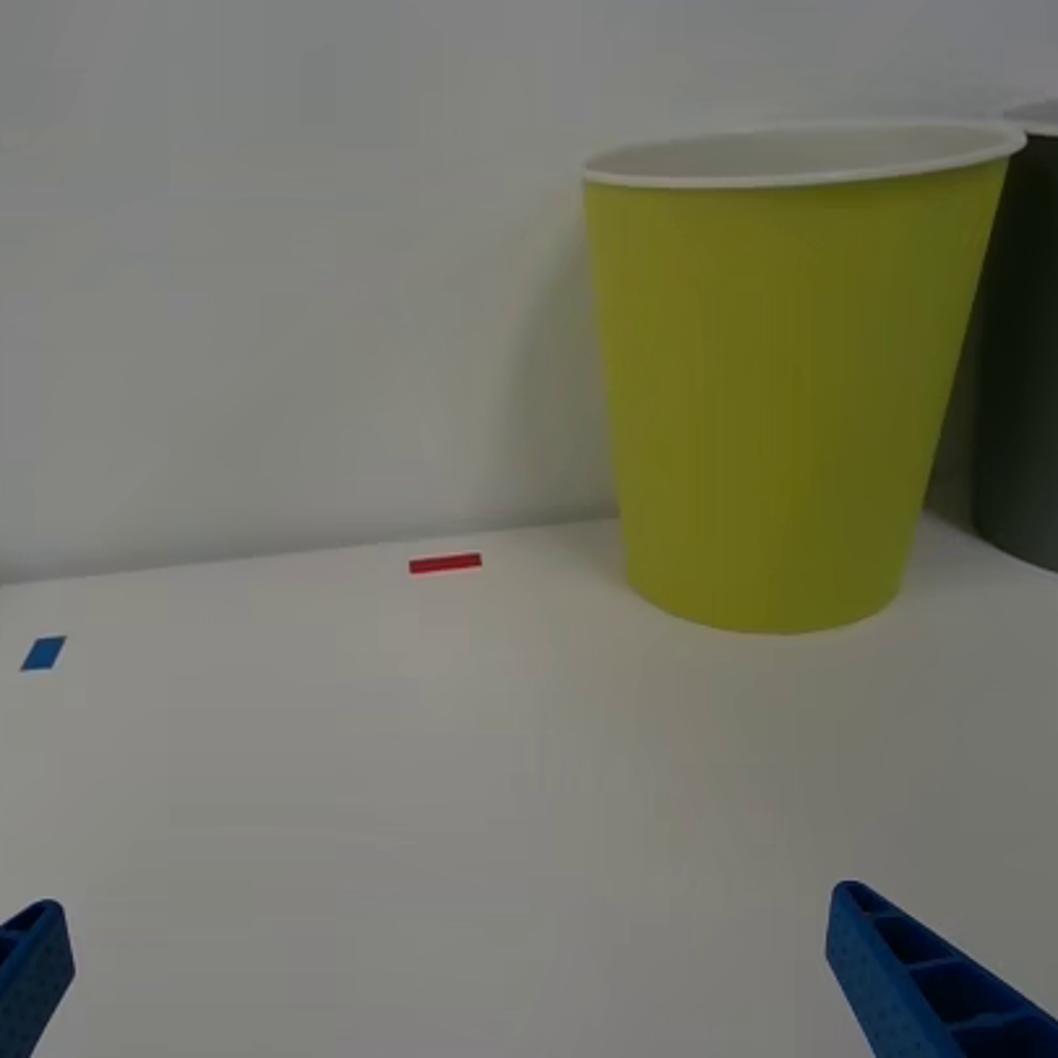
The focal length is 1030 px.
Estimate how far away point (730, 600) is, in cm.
52.8
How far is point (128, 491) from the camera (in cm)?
65.5
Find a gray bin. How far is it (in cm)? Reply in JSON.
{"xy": [1033, 303], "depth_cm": 52.0}
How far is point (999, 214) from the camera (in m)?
0.51
